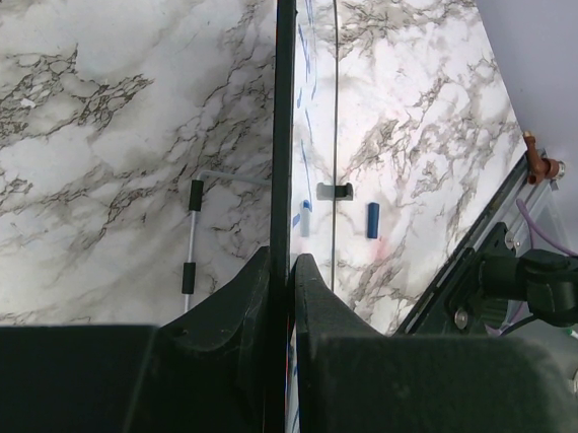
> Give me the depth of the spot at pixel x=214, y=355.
5 cm
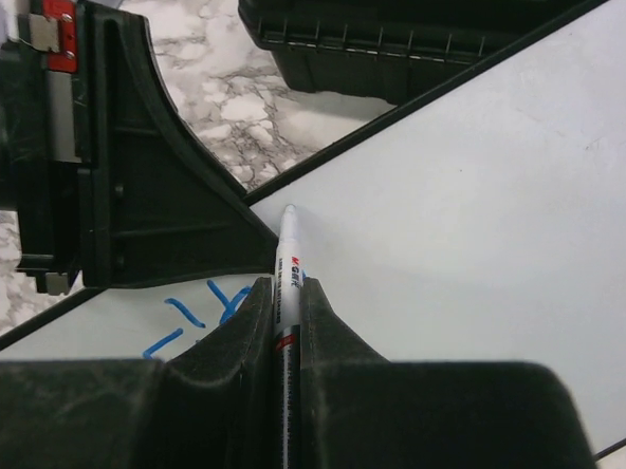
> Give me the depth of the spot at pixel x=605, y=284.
24 cm
